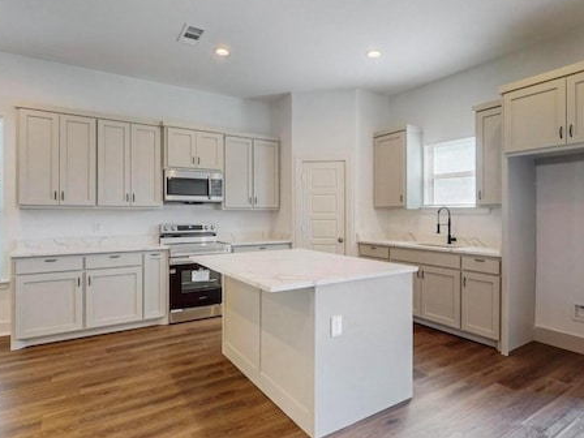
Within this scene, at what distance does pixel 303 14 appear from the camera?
9.82 feet

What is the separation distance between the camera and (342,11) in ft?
9.68

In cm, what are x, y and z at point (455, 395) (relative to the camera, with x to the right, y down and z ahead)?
(114, 124, 258)

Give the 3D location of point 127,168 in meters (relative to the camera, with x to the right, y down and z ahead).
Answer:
(-1.96, -0.60, 4.07)

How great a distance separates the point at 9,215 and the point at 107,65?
78.0 inches

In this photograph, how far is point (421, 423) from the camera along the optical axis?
7.36 feet

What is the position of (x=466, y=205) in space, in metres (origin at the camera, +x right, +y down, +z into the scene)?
(2.02, -0.16, 4.26)

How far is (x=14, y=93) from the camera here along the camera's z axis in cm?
362

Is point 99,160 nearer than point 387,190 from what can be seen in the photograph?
Yes

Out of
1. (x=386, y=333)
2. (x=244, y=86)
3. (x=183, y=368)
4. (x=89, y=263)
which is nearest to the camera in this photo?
(x=386, y=333)

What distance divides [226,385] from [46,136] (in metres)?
3.16

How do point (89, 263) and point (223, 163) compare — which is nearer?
point (89, 263)

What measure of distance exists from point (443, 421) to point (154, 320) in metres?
3.03

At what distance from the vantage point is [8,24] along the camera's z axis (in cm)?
299

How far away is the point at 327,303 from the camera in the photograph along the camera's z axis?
6.84ft

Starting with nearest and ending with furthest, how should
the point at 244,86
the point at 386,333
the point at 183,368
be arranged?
1. the point at 386,333
2. the point at 183,368
3. the point at 244,86

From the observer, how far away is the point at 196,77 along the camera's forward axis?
432 centimetres

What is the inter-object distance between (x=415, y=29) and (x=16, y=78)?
4.13m

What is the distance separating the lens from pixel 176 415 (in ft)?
7.36

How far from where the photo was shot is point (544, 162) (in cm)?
356

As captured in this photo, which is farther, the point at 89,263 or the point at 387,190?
the point at 387,190

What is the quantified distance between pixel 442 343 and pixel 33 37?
497cm

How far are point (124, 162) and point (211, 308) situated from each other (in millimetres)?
2033
